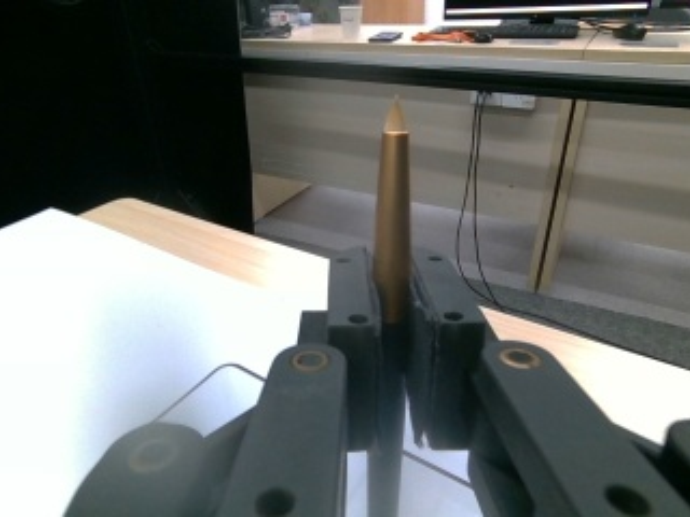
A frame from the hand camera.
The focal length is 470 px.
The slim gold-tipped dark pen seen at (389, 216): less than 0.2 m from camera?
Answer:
Yes.
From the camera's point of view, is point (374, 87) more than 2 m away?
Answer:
No.
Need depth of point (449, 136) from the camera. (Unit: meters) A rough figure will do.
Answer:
1.4 m.
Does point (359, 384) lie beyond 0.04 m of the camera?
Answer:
Yes.
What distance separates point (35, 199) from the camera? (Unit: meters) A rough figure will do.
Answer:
1.3 m.
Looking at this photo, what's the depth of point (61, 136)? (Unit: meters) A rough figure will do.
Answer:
1.3 m.
